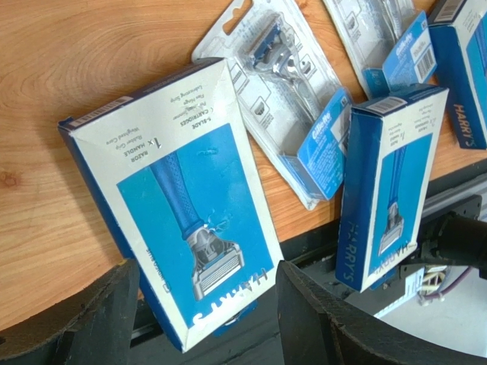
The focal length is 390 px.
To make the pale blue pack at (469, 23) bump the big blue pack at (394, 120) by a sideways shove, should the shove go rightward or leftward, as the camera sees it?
Leftward.

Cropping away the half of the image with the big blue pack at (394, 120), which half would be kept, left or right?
Left.

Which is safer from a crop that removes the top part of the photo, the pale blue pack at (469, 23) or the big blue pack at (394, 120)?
The big blue pack.

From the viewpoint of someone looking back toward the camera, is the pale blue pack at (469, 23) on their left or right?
Left.

